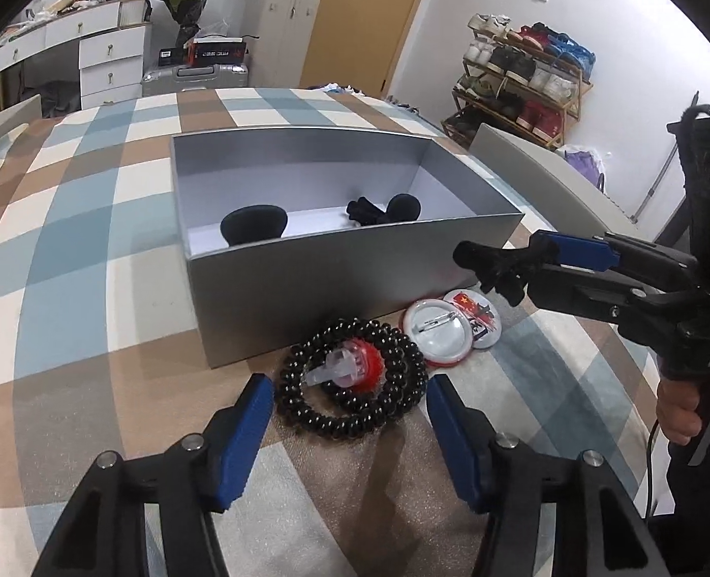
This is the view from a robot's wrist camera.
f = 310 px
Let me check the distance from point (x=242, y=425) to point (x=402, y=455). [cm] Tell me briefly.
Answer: About 7.4cm apart.
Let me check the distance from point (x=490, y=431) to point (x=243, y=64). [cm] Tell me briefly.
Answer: About 152.9cm apart.
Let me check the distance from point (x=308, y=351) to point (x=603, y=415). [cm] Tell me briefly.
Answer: About 21.8cm apart.
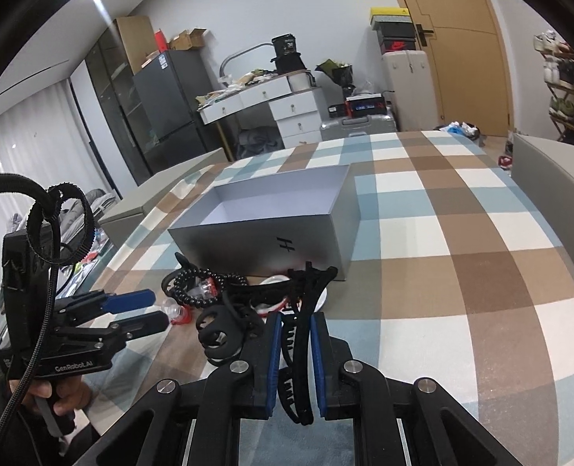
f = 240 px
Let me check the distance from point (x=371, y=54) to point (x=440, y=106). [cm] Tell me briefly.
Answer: About 71.8cm apart.
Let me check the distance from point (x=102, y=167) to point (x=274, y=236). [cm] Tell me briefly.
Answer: About 348.7cm apart.
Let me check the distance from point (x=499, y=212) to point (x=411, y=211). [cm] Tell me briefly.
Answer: About 11.0cm apart.
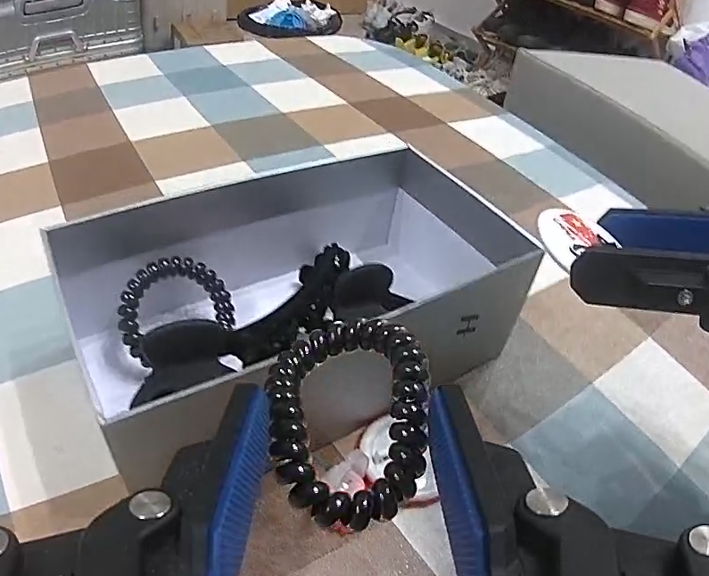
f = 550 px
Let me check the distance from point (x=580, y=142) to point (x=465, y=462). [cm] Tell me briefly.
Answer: About 48.7cm apart.
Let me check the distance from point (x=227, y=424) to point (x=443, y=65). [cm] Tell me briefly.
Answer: About 171.3cm apart.
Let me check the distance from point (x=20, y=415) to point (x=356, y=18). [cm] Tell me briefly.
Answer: About 242.1cm apart.
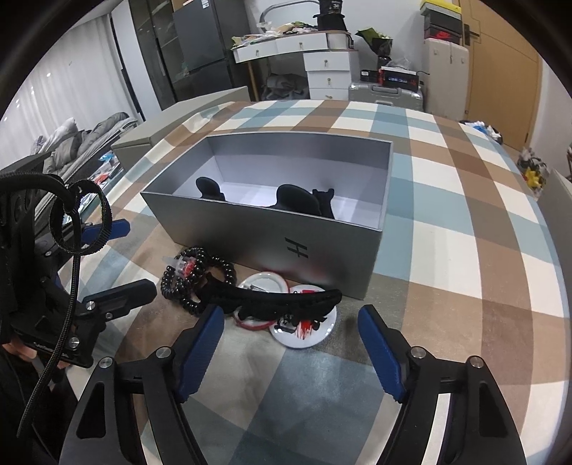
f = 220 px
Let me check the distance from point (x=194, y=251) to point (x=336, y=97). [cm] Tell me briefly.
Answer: About 169.4cm apart.
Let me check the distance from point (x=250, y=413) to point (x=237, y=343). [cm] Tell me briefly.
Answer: About 4.6cm apart.
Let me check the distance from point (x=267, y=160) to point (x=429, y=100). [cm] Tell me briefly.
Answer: About 148.7cm apart.
